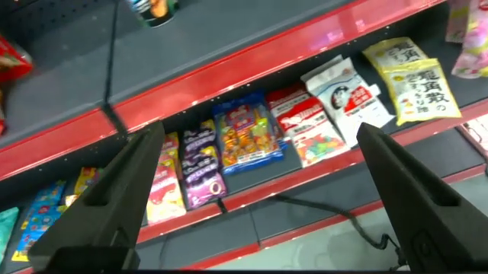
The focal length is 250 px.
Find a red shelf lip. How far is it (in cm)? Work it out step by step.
Position in the image: (364, 15)
Edge pixels: (272, 37), (284, 66)
Span in the image = sqrt((284 - 272)^2 + (66 - 37)^2) = 31 px
Real span: about 3.6 cm
Depth = focal length * real span / span in the image = 250 * 3.6 / 31 = 29.0 cm
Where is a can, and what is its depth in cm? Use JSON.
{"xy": [155, 11], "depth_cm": 36.0}
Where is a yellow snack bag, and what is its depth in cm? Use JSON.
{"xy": [422, 98], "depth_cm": 61.3}
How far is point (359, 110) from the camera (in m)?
0.635
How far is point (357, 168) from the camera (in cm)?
99.4
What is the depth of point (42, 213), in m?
0.772
